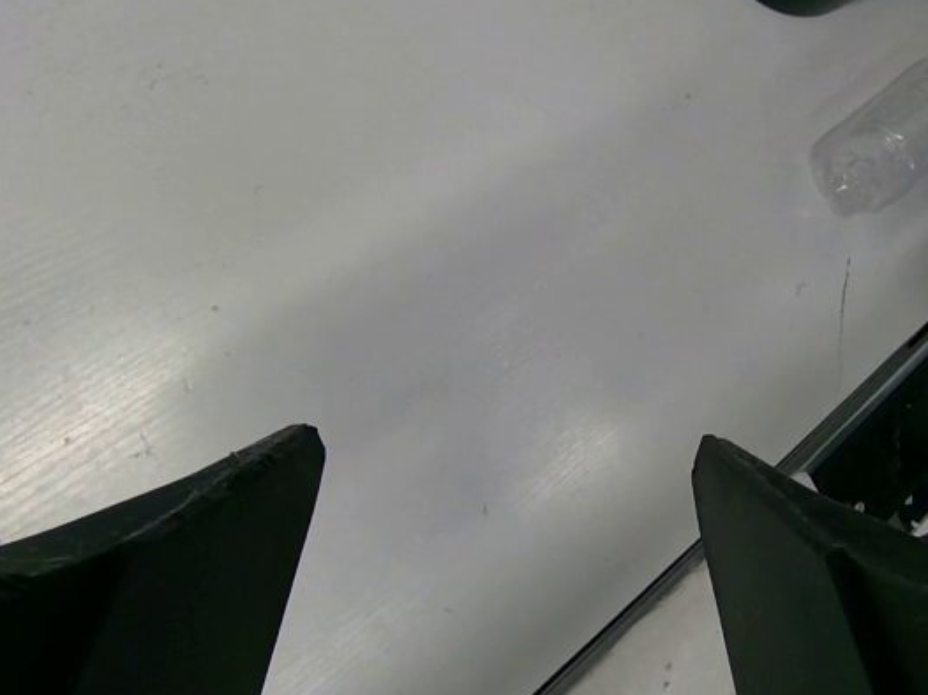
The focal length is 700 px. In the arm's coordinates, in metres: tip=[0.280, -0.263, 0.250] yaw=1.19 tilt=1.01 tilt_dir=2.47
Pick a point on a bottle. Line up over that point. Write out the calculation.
Bottle: pixel (868, 161)
Spot straight below the gripper: (335, 423)
Offset right in the image: about 0.350 m
Offset up in the image: about 0.182 m
Image right, in the arm's axes = (cos(yaw), sin(yaw)) = (cos(1.19), sin(1.19)) = (0.372, 0.928)
Image up, in the arm's axes = (-sin(yaw), cos(yaw)) = (-0.928, 0.372)
Move = offset right * image right + offset up * image up = 0.350 * (0.372, 0.928) + 0.182 * (-0.928, 0.372) = (-0.039, 0.393) m
Target = tip + move = (0.280, -0.263) + (-0.039, 0.393) = (0.241, 0.130) m
Length of the move = sqrt((-0.039)^2 + 0.393^2) = 0.395 m
Lined up before the move (within 0.02 m)? 0.395 >= 0.02, so no
